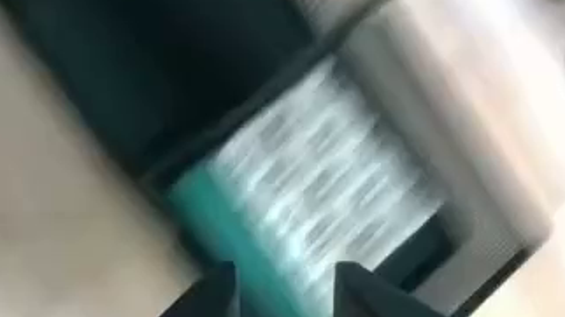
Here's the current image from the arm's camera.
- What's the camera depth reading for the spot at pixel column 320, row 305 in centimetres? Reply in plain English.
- About 21.8 cm.
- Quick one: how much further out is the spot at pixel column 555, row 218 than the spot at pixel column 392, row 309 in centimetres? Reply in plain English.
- Estimated 18.2 cm.
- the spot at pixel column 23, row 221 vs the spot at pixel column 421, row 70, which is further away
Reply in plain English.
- The spot at pixel column 421, row 70 is further away.
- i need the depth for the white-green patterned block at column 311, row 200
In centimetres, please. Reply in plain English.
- Looks like 22.4 cm.
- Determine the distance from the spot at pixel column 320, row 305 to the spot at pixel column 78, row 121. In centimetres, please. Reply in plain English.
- Somewhere around 11.5 cm.
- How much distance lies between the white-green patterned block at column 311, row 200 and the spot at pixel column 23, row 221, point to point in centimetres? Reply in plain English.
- I'd say 10.8 cm.
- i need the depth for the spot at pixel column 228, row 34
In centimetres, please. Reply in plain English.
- Looks like 22.0 cm.
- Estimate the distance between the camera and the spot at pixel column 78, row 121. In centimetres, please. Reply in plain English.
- 20.9 cm.
